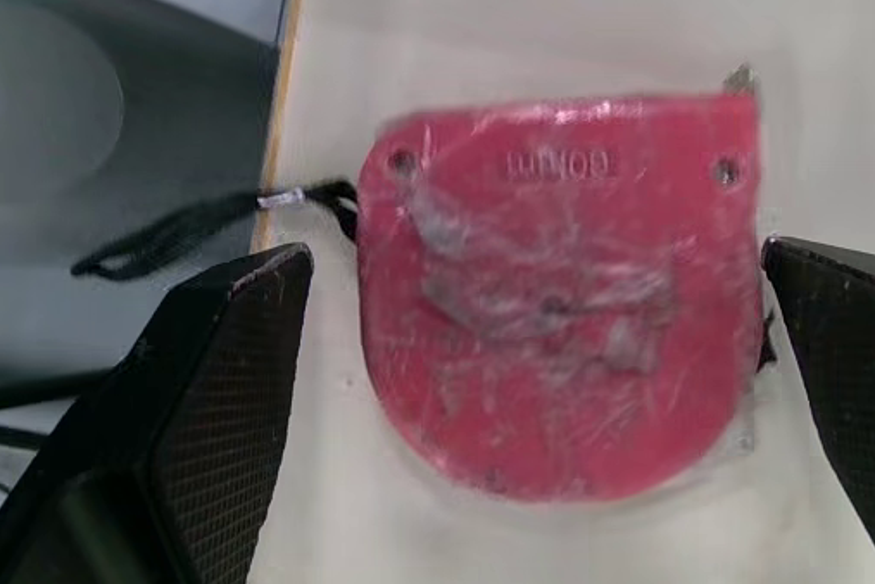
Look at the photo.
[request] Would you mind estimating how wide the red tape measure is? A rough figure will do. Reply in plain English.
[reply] 5 centimeters wide.
